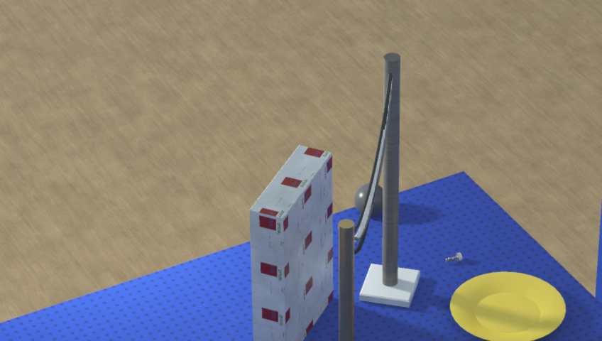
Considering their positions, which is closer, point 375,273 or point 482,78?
point 375,273

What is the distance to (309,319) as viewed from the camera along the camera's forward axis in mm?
3997

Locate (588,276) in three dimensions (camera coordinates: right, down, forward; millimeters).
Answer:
(644, 238, 5627)

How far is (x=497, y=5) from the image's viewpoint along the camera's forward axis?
6592 mm

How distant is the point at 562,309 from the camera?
4.025m

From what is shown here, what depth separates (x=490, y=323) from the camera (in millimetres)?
4017

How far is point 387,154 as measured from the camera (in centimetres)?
393.4

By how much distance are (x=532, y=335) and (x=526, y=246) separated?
0.832 feet

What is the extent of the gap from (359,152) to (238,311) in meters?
2.018

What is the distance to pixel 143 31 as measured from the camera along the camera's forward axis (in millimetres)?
6508

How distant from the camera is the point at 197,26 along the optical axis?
256.86 inches

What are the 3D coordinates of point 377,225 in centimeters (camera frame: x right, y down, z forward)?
(12.9, 9.3, 424.5)

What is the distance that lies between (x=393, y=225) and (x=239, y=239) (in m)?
1.772

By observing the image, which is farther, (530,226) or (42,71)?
(42,71)

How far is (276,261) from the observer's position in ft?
12.577

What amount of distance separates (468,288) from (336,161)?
1.956 metres

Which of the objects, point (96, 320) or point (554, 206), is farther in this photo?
point (554, 206)
